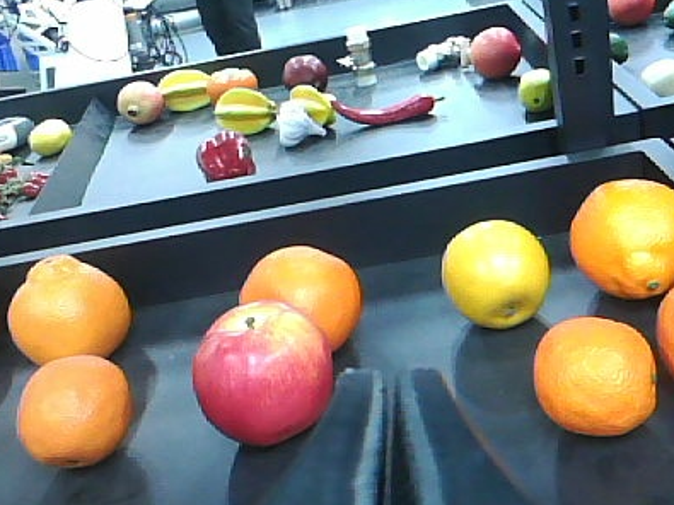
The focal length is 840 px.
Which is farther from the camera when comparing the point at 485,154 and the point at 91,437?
the point at 485,154

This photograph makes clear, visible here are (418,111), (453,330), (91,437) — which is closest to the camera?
(91,437)

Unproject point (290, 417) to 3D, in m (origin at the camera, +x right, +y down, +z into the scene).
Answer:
(-0.030, 0.108, 0.562)

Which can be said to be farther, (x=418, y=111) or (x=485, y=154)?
(x=418, y=111)

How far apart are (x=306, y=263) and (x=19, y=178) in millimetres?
783

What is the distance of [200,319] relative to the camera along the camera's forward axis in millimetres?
793

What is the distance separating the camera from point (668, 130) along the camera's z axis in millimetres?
846

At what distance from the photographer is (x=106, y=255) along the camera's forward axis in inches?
32.21

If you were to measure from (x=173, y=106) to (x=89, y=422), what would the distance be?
1.014m

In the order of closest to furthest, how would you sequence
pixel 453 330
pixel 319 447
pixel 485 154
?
pixel 319 447, pixel 453 330, pixel 485 154

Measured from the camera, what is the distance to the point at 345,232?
0.803 metres

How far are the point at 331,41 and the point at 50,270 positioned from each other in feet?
2.956

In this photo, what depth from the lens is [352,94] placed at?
140.5cm

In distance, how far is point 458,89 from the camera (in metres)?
1.302

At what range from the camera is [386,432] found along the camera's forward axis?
10.4 cm

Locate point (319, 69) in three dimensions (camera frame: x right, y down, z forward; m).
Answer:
(-0.029, -0.308, 1.411)

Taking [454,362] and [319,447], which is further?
[454,362]

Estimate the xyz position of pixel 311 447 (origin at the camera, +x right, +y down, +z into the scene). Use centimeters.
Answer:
(-0.3, 2.1, 9.3)

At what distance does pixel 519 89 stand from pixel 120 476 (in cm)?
76.1

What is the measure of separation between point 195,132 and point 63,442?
0.869 m

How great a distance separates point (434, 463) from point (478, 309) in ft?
1.835

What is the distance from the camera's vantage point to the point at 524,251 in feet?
2.066

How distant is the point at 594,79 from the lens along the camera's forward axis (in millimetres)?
765
